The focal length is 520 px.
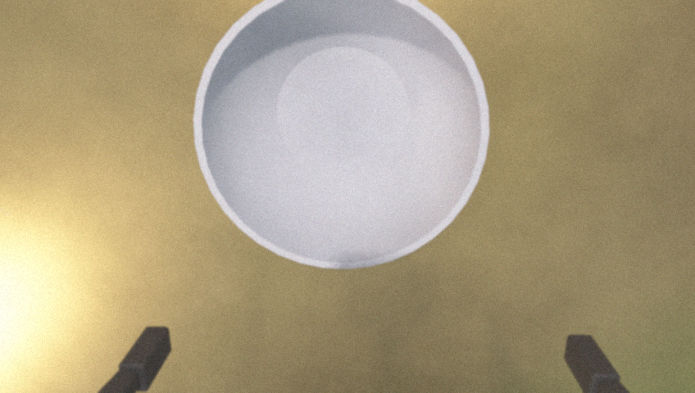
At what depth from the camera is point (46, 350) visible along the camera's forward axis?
292 mm

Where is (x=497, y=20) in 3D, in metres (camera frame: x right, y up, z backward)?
(0.066, 0.077, -0.226)

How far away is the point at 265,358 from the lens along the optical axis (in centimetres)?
29.2

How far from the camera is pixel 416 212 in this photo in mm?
227

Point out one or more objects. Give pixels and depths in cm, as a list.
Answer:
- bowl (341, 128): 24.0 cm

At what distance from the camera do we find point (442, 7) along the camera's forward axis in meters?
0.224

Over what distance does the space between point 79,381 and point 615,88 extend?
32.6 centimetres

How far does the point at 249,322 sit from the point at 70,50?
0.162 metres

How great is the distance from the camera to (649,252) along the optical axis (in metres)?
0.266

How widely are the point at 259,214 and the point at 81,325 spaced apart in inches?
5.57

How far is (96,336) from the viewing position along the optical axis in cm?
28.9

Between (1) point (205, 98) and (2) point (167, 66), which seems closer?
(1) point (205, 98)

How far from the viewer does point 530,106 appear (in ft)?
0.785

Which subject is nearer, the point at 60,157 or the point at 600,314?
the point at 60,157

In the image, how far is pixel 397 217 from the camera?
23.2 centimetres

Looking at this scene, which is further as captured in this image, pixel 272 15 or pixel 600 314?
pixel 600 314

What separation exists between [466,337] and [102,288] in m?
0.200

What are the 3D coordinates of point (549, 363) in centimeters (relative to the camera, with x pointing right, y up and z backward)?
(11.4, -9.4, -29.1)
